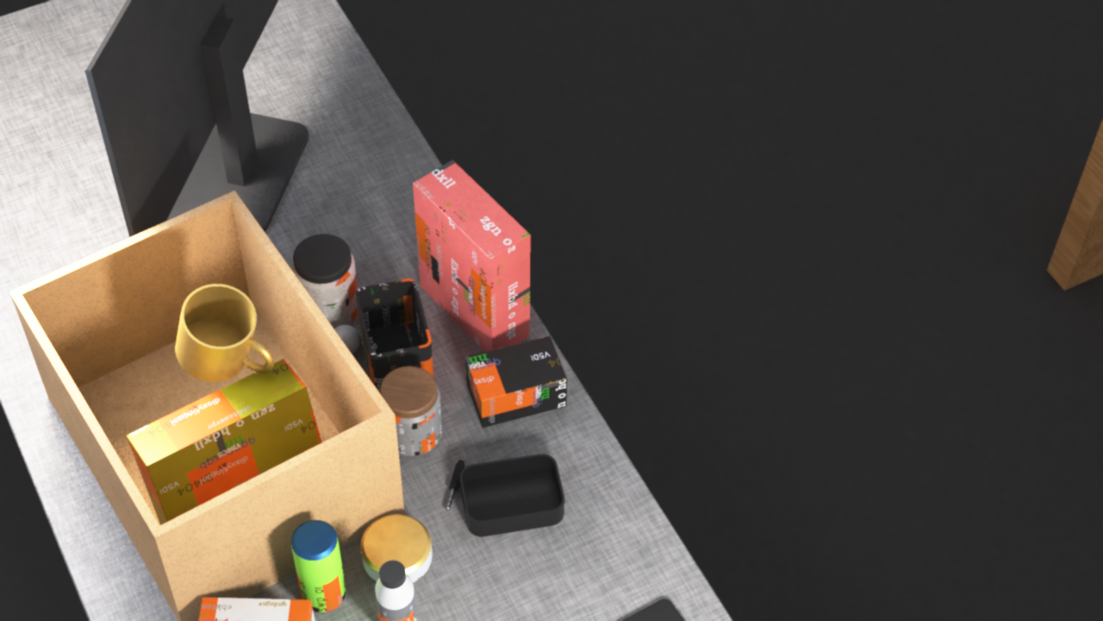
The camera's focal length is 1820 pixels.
How far into the scene is the mug seen at (218, 334), counting from the camera in meters?
2.22

Pixel (700, 389) is how far from the camera in meters?
3.49

Find the depth of the box seen at (224, 440). Answer in meters.
2.14

What is the distance between the camera and the bin seen at (393, 329) in meters?
2.42

Camera distance of pixel (557, 39) in meters?
4.06

Order pixel (186, 492) and pixel (845, 17) by distance to the camera: which is closest?
pixel (186, 492)

Along the viewing direction, how far away is the plug seen at (454, 483) in meters?
2.27

